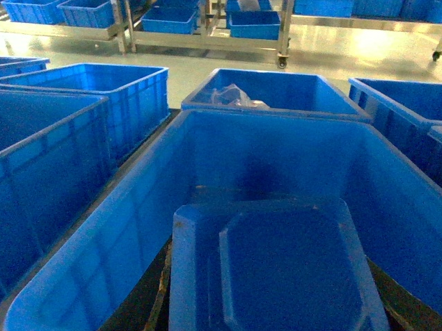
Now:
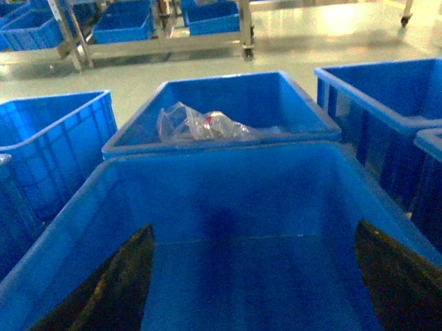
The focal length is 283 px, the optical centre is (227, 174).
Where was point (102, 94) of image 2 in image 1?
[162, 70]
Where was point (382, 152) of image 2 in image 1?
[400, 144]
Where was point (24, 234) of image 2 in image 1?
[104, 162]
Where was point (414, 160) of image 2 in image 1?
[426, 149]
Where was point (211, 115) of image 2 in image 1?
[254, 102]
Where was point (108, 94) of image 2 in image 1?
[166, 71]
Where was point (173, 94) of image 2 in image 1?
[223, 80]
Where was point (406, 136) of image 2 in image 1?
[422, 130]
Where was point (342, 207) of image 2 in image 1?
[366, 169]
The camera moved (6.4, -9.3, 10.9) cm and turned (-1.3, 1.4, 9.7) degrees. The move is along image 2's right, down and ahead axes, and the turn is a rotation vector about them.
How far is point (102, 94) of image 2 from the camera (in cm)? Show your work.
In image 1: (162, 70)
Lens distortion: small
With the camera's turn undone = (162, 70) rotated by (1.3, -1.4, -9.7) degrees = (137, 75)
Parallax in x = 137 - 102 = 35 px
Pixels from centre = 137 - 227 = -90 px
Depth = (focal length × move right - pixels from centre × move ahead) / parallax = (283 × 6.4 - (-90) × 10.9) / 35 = (1811.2 - (-981)) / 35 = 2792.2 / 35 = 79.8 cm
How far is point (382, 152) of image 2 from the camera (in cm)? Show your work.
In image 1: (400, 144)
Lens distortion: small
With the camera's turn undone = (400, 144) rotated by (1.3, -1.4, -9.7) degrees = (383, 110)
Parallax in y = 110 - 152 = -42 px
Pixels from centre = 110 - 174 = -64 px
Depth = (focal length × move down - pixels from centre × move ahead) / parallax = (283 × (-9.3) - (-64) × 10.9) / (-42) = (-2631.9 - (-697.6)) / (-42) = -1934.3 / (-42) = 46.1 cm
